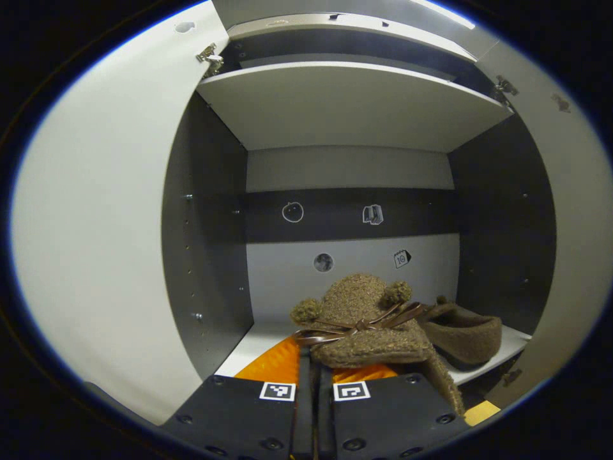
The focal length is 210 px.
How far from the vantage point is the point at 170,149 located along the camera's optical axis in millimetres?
153

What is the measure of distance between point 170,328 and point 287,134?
1.337 ft

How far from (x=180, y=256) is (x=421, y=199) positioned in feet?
1.519

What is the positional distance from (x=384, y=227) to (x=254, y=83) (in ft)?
1.258

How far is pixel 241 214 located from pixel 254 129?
0.199 meters

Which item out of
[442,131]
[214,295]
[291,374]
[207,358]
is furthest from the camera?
[442,131]

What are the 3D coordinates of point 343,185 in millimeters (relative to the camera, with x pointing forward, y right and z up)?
(418, 79, 107)

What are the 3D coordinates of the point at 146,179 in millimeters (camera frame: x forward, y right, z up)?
(123, -130, 47)

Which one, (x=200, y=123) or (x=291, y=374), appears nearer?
(x=291, y=374)

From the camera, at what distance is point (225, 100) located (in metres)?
0.237

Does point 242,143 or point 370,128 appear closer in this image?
point 370,128

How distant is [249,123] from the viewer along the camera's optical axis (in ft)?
1.045

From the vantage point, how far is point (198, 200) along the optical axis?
9.36 inches

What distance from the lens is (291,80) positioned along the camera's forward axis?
0.679 feet

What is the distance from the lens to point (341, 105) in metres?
0.271

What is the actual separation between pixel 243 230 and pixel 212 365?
11.87 inches

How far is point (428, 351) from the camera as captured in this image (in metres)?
0.083

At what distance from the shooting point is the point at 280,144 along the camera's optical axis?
0.420 meters

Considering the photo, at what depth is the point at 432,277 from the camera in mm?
394

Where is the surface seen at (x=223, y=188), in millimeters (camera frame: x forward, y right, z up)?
(319, -141, 80)

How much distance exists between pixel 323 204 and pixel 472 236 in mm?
349

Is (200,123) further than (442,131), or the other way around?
(442,131)

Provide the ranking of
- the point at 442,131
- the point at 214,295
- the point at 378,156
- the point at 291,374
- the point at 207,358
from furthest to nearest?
the point at 378,156 → the point at 442,131 → the point at 214,295 → the point at 207,358 → the point at 291,374
